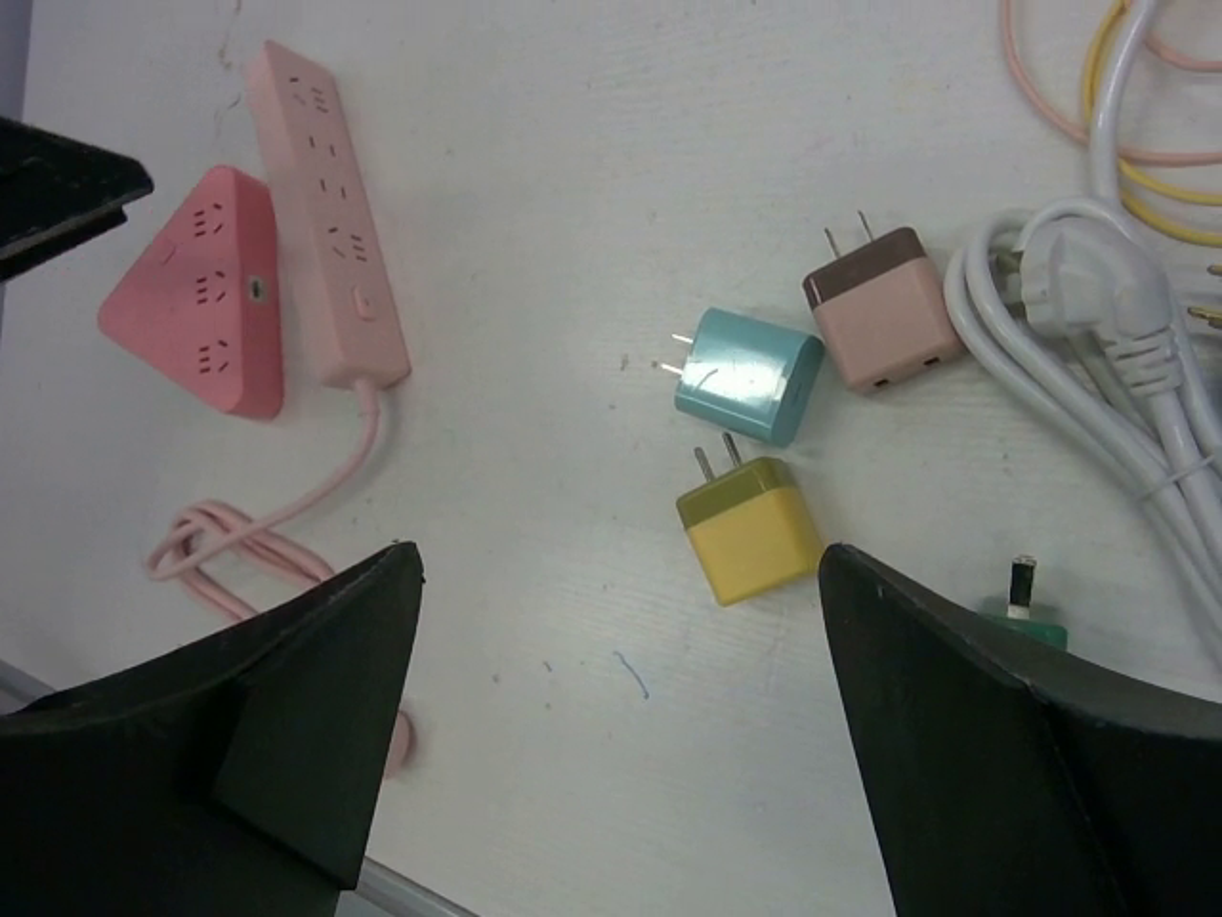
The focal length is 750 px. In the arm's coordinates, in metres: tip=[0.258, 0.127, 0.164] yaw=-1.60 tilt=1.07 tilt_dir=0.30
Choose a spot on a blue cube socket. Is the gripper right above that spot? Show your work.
Blue cube socket: pixel (749, 371)
Where the gripper would land: (834, 554)
Gap right in the picture: about -0.020 m
Gap up in the picture: about 0.065 m
Picture right, in the arm's axes = (cos(yaw), sin(yaw)) = (cos(-1.60), sin(-1.60)) = (-0.029, -1.000)
Picture up, in the arm's axes = (-sin(yaw), cos(yaw)) = (1.000, -0.029)
Move = gap right * picture right + gap up * picture up = -0.020 * (-0.029, -1.000) + 0.065 * (1.000, -0.029) = (0.066, 0.018) m
Target = tip + move = (0.258, 0.127) + (0.066, 0.018) = (0.324, 0.145) m
Distance to move = sqrt(0.066^2 + 0.018^2) = 0.068 m
Lined up (within 0.02 m)? 0.068 >= 0.02, so no
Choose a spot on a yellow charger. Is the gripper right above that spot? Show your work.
Yellow charger: pixel (749, 524)
Where the gripper would land: (834, 554)
Gap right in the picture: about -0.023 m
Gap up in the picture: about 0.010 m
Picture right, in the arm's axes = (cos(yaw), sin(yaw)) = (cos(-1.60), sin(-1.60)) = (-0.029, -1.000)
Picture up, in the arm's axes = (-sin(yaw), cos(yaw)) = (1.000, -0.029)
Move = gap right * picture right + gap up * picture up = -0.023 * (-0.029, -1.000) + 0.010 * (1.000, -0.029) = (0.011, 0.023) m
Target = tip + move = (0.258, 0.127) + (0.011, 0.023) = (0.269, 0.150) m
Distance to move = sqrt(0.011^2 + 0.023^2) = 0.025 m
Lined up (within 0.02 m)? 0.025 >= 0.02, so no
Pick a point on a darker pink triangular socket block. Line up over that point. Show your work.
Darker pink triangular socket block: pixel (193, 306)
Where the gripper would land: (834, 554)
Gap right in the picture: about -0.357 m
Gap up in the picture: about 0.143 m
Picture right, in the arm's axes = (cos(yaw), sin(yaw)) = (cos(-1.60), sin(-1.60)) = (-0.029, -1.000)
Picture up, in the arm's axes = (-sin(yaw), cos(yaw)) = (1.000, -0.029)
Move = gap right * picture right + gap up * picture up = -0.357 * (-0.029, -1.000) + 0.143 * (1.000, -0.029) = (0.153, 0.353) m
Target = tip + move = (0.258, 0.127) + (0.153, 0.353) = (0.411, 0.480) m
Distance to move = sqrt(0.153^2 + 0.353^2) = 0.385 m
Lined up to begin with (within 0.02 m)? 0.385 >= 0.02, so no
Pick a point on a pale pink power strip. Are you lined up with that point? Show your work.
Pale pink power strip: pixel (333, 268)
Where the gripper would land: (834, 554)
Gap right in the picture: about -0.236 m
Gap up in the picture: about 0.142 m
Picture right, in the arm's axes = (cos(yaw), sin(yaw)) = (cos(-1.60), sin(-1.60)) = (-0.029, -1.000)
Picture up, in the arm's axes = (-sin(yaw), cos(yaw)) = (1.000, -0.029)
Move = gap right * picture right + gap up * picture up = -0.236 * (-0.029, -1.000) + 0.142 * (1.000, -0.029) = (0.149, 0.232) m
Target = tip + move = (0.258, 0.127) + (0.149, 0.232) = (0.407, 0.359) m
Distance to move = sqrt(0.149^2 + 0.232^2) = 0.276 m
Lined up (within 0.02 m)? 0.276 >= 0.02, so no
